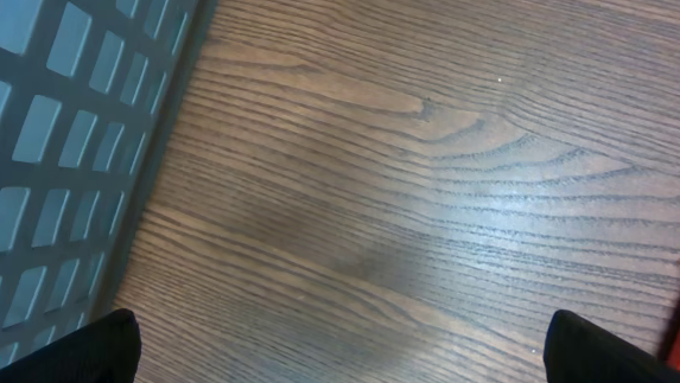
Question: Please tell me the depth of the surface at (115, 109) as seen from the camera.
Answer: 183 mm.

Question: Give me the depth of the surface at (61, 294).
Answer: 188 mm.

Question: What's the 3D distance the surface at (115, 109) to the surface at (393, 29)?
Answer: 173 mm.

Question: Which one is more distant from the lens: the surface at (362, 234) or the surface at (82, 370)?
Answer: The surface at (362, 234).

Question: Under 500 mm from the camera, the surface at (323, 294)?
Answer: Yes.

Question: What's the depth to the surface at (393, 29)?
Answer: 254 mm.

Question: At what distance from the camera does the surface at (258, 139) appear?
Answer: 258 mm.

